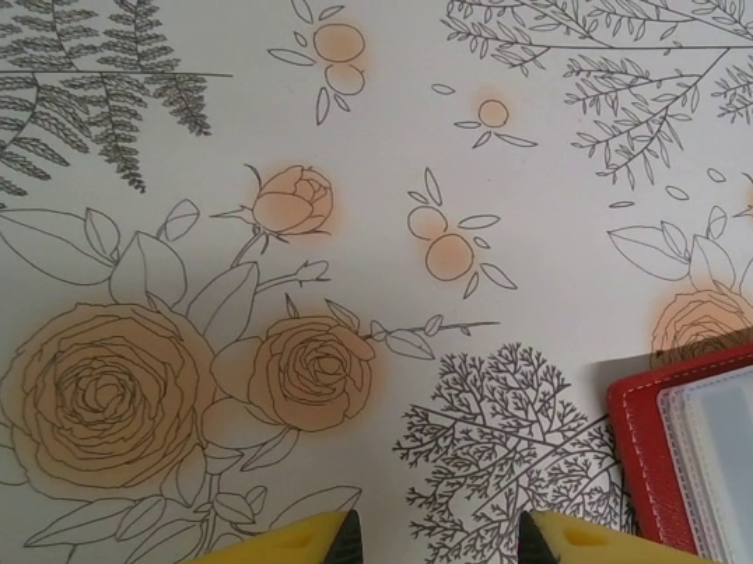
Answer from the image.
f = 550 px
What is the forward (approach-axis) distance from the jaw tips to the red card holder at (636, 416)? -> Roughly 40 mm
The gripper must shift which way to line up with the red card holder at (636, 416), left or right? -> Right
